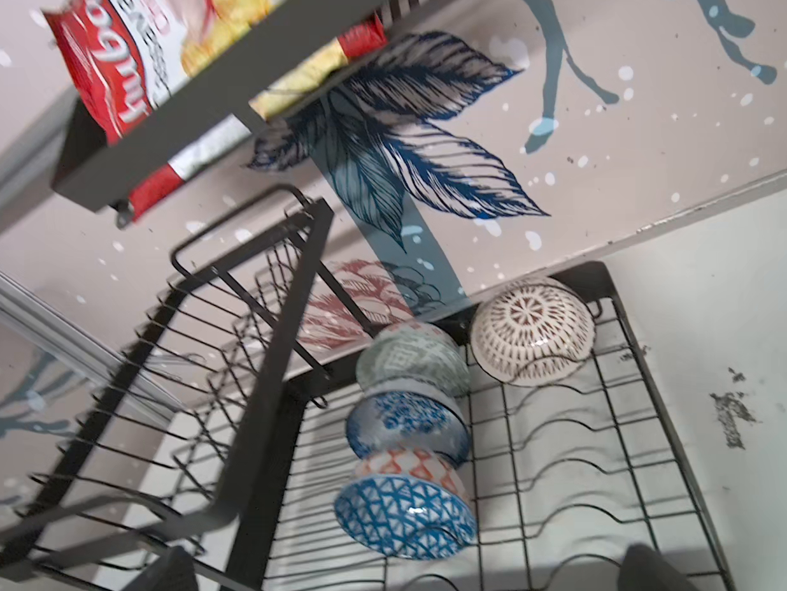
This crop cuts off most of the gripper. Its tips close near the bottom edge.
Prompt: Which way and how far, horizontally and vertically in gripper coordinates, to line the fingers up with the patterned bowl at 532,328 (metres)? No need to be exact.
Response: Move 0.13 m to the right and 0.12 m down.

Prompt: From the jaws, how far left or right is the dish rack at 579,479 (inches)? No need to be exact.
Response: It's 6 in to the right.

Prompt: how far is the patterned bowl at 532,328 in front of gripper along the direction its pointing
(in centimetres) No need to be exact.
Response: 33 cm from the fingertips.

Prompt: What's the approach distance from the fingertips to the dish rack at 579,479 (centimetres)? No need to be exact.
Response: Around 20 cm forward.

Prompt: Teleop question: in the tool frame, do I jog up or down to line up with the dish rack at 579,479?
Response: For pointing at the dish rack at 579,479, the required vertical shift in the gripper frame is down.

